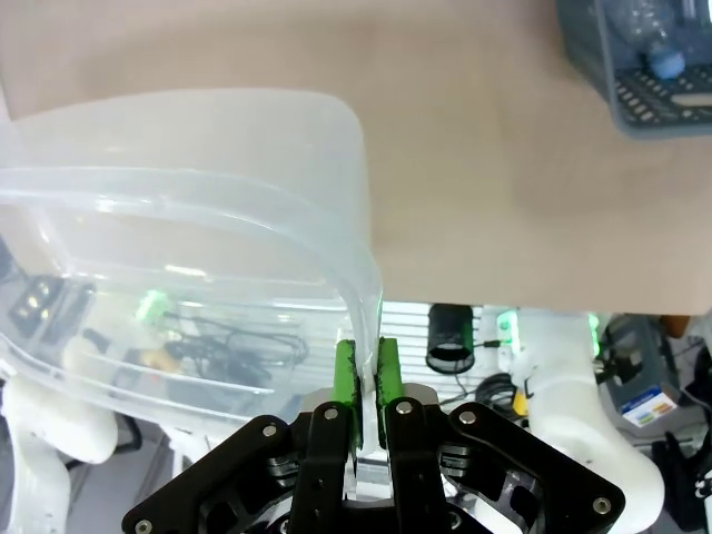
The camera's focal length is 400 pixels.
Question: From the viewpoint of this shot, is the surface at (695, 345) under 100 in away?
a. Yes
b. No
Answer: a

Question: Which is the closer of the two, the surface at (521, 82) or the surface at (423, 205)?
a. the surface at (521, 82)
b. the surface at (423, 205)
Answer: a

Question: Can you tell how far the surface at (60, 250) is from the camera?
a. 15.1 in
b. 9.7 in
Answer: b

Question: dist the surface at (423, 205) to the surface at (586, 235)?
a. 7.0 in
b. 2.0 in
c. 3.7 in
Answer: a

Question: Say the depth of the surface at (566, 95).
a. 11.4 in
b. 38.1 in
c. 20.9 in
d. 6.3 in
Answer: a

